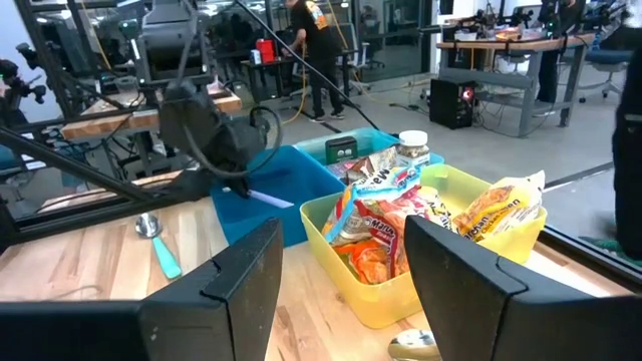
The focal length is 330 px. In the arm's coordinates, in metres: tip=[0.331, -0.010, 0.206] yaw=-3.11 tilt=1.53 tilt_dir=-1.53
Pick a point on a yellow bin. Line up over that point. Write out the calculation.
Yellow bin: pixel (382, 302)
Spot straight below the gripper: below the image
Gap right in the image: about 0.026 m
Gap up in the image: about 0.149 m
Image right, in the arm's axes = (cos(yaw), sin(yaw)) = (cos(-3.11), sin(-3.11)) = (-1.000, -0.032)
Image up, in the arm's axes = (-sin(yaw), cos(yaw)) = (0.032, -1.000)
Move = gap right * image right + gap up * image up = 0.026 * (-1.000, -0.032) + 0.149 * (0.032, -1.000) = (-0.021, -0.150) m
Goal = tip + move = (0.331, -0.010) + (-0.021, -0.150) = (0.310, -0.160) m
Distance to move = sqrt((-0.021)^2 + (-0.150)^2) = 0.151 m
Lined up before the move (within 0.02 m)? 0.151 >= 0.02, so no
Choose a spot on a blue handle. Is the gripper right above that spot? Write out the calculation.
Blue handle: pixel (168, 262)
Spot straight below the gripper: below the image
Gap right in the image: about -0.250 m
Gap up in the image: about 0.277 m
Image right, in the arm's axes = (cos(yaw), sin(yaw)) = (cos(-3.11), sin(-3.11)) = (-1.000, -0.032)
Image up, in the arm's axes = (-sin(yaw), cos(yaw)) = (0.032, -1.000)
Move = gap right * image right + gap up * image up = -0.250 * (-1.000, -0.032) + 0.277 * (0.032, -1.000) = (0.259, -0.269) m
Goal = tip + move = (0.331, -0.010) + (0.259, -0.269) = (0.590, -0.279) m
Distance to move = sqrt(0.259^2 + (-0.269)^2) = 0.373 m
Lined up (within 0.02 m)? 0.373 >= 0.02, so no
